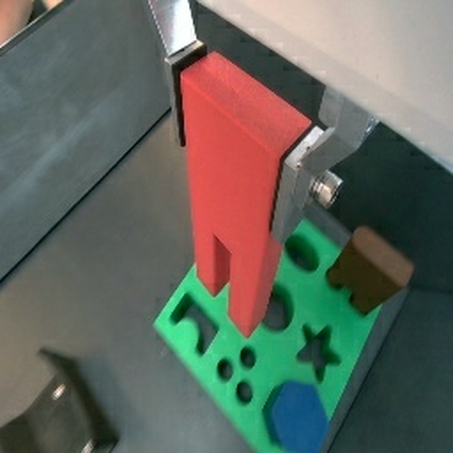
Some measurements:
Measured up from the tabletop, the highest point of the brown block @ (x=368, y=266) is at 150 millimeters.
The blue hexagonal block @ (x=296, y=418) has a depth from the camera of 243 millimeters.
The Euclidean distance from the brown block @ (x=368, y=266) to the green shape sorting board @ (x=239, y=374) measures 183 millimeters.
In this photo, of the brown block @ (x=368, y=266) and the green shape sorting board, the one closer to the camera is the brown block.
